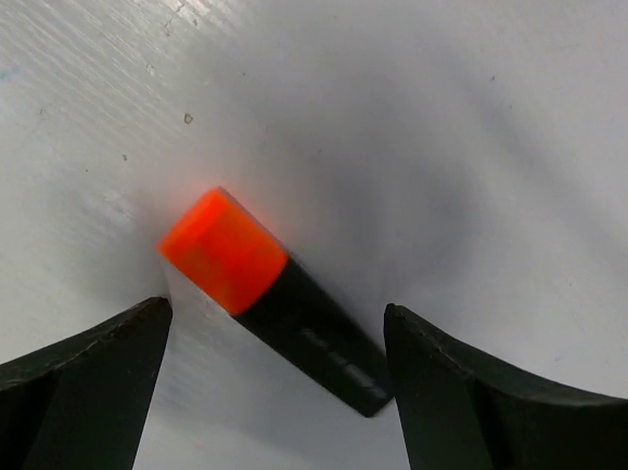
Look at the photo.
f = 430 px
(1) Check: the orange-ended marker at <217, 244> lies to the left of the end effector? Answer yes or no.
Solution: Yes.
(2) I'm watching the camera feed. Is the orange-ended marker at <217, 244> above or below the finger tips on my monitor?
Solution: Above.
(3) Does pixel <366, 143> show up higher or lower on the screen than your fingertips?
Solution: Higher.
